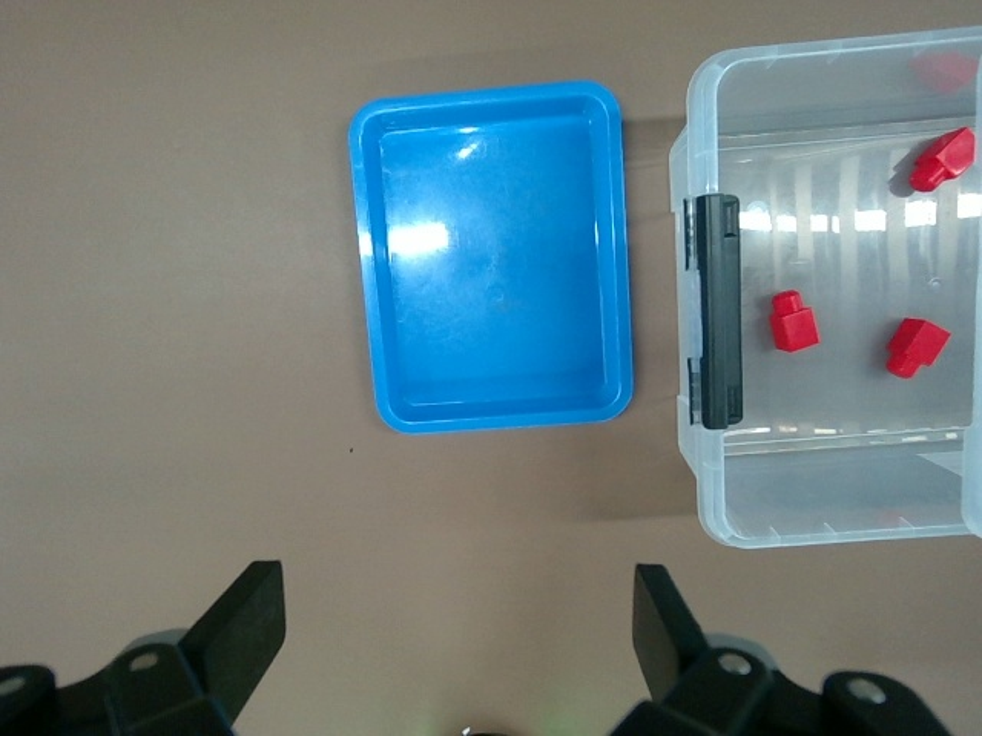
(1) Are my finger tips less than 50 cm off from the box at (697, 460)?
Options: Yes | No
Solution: Yes
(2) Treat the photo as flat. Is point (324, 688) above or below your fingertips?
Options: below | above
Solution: below
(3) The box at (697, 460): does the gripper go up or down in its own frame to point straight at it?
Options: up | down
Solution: down
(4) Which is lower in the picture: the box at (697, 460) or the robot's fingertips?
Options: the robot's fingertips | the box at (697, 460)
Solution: the robot's fingertips
